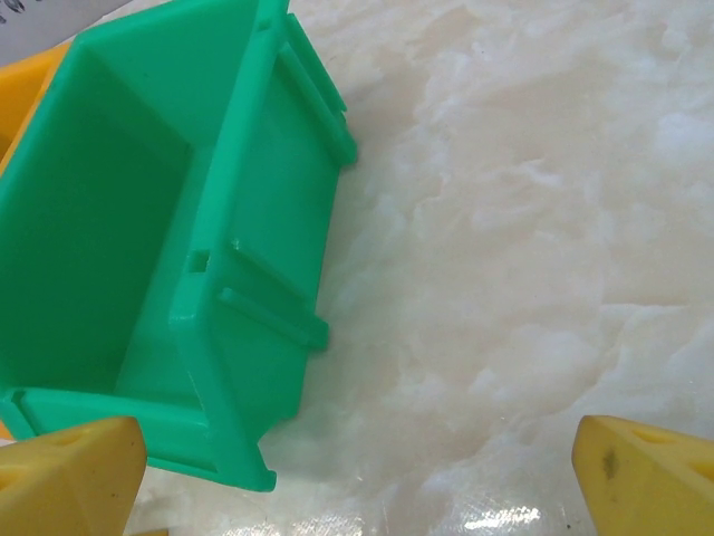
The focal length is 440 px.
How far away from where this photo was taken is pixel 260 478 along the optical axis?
13.5cm

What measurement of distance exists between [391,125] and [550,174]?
0.265 feet

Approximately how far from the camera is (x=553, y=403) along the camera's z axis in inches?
5.52

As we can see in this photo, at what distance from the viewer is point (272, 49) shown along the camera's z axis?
0.482ft

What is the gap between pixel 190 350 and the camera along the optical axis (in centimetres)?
11.4

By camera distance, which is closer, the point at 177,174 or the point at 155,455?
the point at 155,455

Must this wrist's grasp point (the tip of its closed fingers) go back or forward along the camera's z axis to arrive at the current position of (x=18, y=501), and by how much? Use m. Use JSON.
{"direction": "back", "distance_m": 0.033}

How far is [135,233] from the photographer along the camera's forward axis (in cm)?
22.1

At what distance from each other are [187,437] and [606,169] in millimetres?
177

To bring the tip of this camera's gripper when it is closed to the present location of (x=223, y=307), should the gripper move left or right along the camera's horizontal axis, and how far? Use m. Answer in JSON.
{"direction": "left", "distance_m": 0.037}

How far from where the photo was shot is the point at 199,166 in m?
0.252

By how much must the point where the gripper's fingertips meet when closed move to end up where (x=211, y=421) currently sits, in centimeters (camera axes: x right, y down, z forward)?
(-4.3, 0.8, 3.3)

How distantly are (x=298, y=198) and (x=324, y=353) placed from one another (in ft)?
0.207

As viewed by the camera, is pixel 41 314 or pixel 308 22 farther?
pixel 308 22

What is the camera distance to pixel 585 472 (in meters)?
0.091

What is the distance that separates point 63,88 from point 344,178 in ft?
0.427

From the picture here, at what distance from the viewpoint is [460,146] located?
0.194m

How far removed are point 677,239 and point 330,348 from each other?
0.130 meters

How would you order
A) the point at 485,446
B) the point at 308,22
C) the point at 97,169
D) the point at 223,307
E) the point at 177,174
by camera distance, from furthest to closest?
the point at 308,22
the point at 177,174
the point at 97,169
the point at 485,446
the point at 223,307

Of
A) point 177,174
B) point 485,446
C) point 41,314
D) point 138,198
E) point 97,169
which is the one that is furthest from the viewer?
point 177,174

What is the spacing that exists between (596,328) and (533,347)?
0.021m

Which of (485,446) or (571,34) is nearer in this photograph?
(485,446)

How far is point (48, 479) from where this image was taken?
0.217ft

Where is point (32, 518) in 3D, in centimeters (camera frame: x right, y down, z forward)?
(-4.7, 3.6, 6.3)

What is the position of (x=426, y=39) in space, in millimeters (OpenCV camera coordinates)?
(37, -123, 230)

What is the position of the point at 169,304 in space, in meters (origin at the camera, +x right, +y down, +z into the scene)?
(-0.094, 0.016, 0.219)

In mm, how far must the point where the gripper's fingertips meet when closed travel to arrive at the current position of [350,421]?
73
